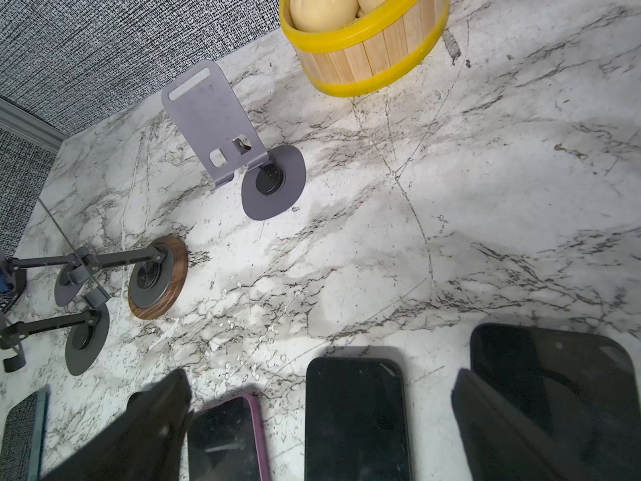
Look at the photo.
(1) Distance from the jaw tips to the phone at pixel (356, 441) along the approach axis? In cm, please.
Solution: 4.0 cm
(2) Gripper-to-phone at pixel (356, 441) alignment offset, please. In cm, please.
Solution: right by 2.1 cm, down by 10.5 cm
